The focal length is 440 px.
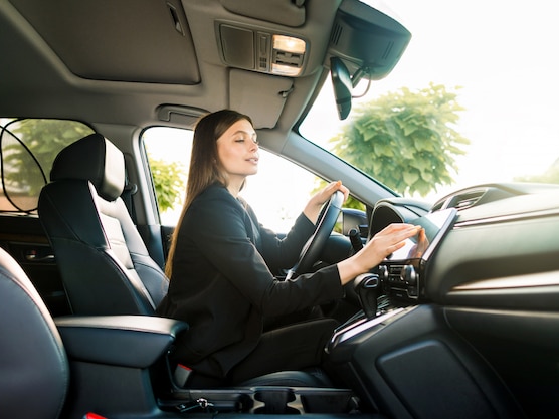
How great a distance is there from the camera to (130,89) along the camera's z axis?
2475 millimetres

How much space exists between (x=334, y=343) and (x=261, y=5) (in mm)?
1208

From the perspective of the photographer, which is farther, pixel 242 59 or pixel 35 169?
pixel 35 169

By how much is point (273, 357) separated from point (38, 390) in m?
0.64

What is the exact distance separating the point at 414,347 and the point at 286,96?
160 cm

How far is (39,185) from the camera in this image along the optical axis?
2972 mm

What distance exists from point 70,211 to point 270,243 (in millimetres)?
863

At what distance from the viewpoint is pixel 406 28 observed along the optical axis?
5.53ft

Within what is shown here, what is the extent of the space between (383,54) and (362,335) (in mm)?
1212

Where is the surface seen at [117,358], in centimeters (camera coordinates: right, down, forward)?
(-42, 38, 113)

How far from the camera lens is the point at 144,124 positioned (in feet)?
9.20

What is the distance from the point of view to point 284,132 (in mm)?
2565

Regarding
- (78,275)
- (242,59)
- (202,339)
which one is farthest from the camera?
(242,59)

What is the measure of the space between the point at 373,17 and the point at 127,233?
1.41m

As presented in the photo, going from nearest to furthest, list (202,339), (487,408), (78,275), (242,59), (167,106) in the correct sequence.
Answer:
(487,408)
(202,339)
(78,275)
(242,59)
(167,106)

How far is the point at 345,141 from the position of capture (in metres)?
2.37

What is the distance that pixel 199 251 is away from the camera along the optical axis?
1.40m

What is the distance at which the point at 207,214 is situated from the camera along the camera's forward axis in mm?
1353

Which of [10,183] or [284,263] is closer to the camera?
[284,263]

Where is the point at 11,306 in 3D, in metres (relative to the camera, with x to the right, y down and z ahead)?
(-0.63, 0.23, 1.04)

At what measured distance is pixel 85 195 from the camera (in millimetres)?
1630

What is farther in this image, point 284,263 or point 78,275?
point 284,263

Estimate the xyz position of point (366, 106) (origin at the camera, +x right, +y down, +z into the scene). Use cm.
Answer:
(43, -51, 219)
